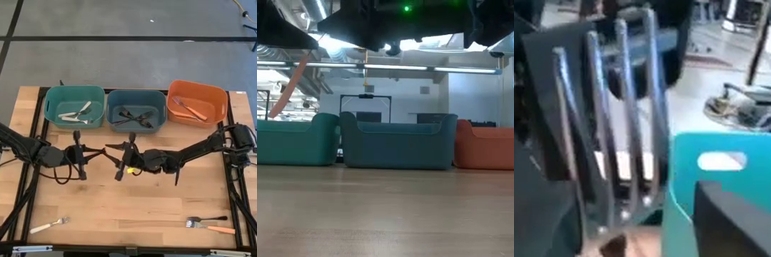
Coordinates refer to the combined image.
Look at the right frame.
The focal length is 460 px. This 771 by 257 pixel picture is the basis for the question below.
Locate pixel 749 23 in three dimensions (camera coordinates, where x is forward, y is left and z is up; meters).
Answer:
(4.875, -1.069, 1.076)

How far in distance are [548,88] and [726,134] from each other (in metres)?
0.356

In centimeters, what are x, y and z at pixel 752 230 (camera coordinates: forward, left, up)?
(8.2, -1.9, -1.8)

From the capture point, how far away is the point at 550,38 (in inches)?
6.04

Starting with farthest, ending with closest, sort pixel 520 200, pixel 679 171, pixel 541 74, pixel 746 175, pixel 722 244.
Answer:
pixel 746 175 > pixel 679 171 > pixel 541 74 > pixel 520 200 > pixel 722 244

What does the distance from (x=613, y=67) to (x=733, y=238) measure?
0.086m

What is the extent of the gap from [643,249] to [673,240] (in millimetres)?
50

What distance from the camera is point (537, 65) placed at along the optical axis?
151 mm

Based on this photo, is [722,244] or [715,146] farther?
[715,146]

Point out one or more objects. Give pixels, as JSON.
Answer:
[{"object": "fork tines", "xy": [614, 122]}]

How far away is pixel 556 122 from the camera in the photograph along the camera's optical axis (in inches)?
5.73

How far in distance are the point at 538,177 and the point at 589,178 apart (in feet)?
0.052

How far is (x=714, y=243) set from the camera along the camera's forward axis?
95 millimetres

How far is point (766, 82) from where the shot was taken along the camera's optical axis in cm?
428.6

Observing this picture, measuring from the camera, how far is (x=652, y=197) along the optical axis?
0.132 metres

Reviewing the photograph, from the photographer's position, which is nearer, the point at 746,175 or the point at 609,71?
the point at 609,71

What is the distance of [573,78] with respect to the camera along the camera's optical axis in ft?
0.486

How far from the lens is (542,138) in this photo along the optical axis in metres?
0.146
